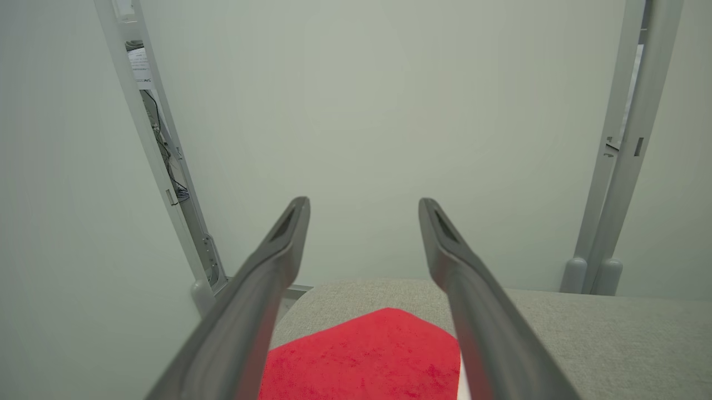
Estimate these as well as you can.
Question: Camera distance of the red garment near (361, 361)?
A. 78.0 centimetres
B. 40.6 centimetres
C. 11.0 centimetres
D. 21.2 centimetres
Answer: D

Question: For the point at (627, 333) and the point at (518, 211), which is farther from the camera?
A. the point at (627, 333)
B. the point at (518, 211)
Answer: B

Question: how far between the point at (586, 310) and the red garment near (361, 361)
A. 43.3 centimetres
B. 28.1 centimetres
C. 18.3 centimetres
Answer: B

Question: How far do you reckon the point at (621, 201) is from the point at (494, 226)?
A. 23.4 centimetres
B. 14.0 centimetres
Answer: A

